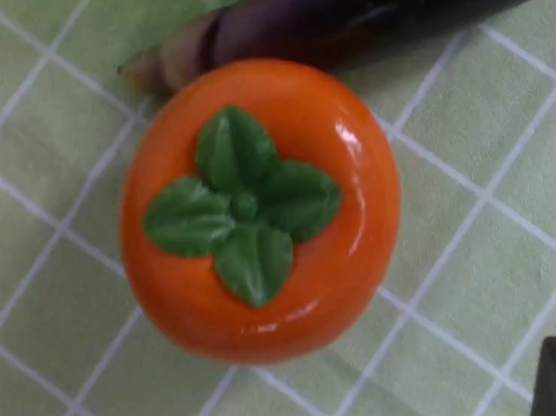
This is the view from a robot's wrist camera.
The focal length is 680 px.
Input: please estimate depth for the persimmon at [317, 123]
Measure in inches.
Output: 7.0 in
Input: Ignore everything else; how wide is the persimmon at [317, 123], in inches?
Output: 2.9 in
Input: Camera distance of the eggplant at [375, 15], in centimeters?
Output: 20.6 cm
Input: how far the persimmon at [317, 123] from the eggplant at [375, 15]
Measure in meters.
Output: 0.048 m
